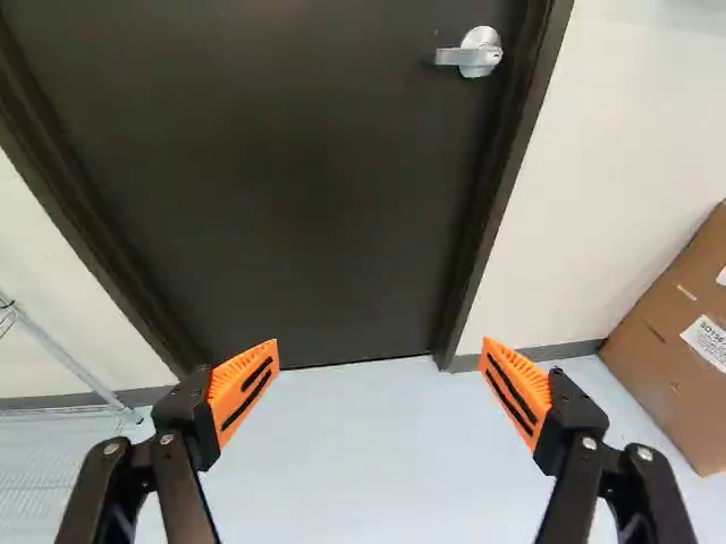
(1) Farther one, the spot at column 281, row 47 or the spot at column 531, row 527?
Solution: the spot at column 531, row 527
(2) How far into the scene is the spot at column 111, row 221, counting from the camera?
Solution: 61.4 cm
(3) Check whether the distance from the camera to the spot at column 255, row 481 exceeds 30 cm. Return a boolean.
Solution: true
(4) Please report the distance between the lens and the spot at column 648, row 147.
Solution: 61.1 cm
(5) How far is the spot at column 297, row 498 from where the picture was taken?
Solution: 75.8 cm
